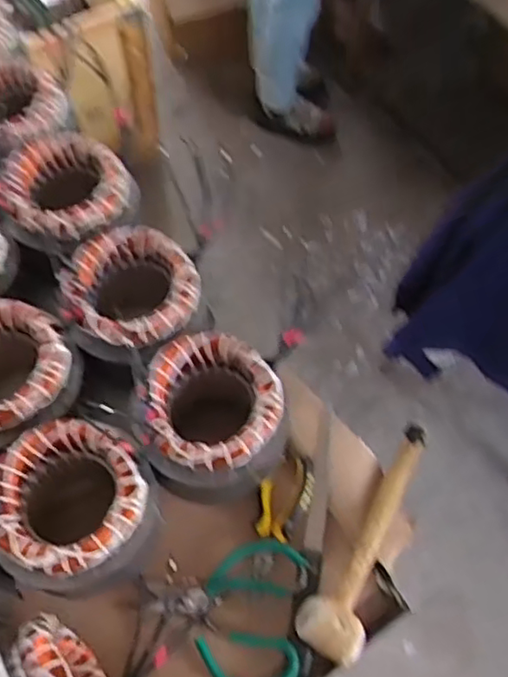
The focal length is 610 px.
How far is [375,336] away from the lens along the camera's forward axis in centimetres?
199.1

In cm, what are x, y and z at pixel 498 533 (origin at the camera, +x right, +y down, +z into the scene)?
(73.4, 58.3, 178.0)

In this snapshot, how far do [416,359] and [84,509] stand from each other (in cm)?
105.3

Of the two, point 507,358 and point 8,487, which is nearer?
point 8,487

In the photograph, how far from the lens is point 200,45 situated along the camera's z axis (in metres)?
2.292

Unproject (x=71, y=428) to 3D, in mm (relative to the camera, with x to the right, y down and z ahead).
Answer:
(-168, 83, 563)

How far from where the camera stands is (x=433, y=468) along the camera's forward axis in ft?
6.001

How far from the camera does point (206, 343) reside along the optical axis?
1.985 feet

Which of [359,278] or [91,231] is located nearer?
[91,231]

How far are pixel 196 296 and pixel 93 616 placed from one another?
13.68 inches

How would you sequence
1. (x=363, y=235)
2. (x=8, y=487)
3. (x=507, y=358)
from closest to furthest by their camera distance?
1. (x=8, y=487)
2. (x=507, y=358)
3. (x=363, y=235)

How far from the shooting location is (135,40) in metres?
1.693

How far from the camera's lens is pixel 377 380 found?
6.246 ft

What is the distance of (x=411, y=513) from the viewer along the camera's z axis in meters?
1.844

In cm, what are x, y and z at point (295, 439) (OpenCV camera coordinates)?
(4.7, 11.5, 68.6)

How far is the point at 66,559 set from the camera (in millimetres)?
504

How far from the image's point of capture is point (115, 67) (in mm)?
1740

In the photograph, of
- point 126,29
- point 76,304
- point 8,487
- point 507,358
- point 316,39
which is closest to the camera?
point 8,487

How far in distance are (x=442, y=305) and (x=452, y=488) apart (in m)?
0.722

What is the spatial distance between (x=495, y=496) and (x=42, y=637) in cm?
159.8

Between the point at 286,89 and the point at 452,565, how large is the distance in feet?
5.321

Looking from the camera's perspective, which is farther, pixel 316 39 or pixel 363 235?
pixel 316 39

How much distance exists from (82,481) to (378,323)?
61.19 inches
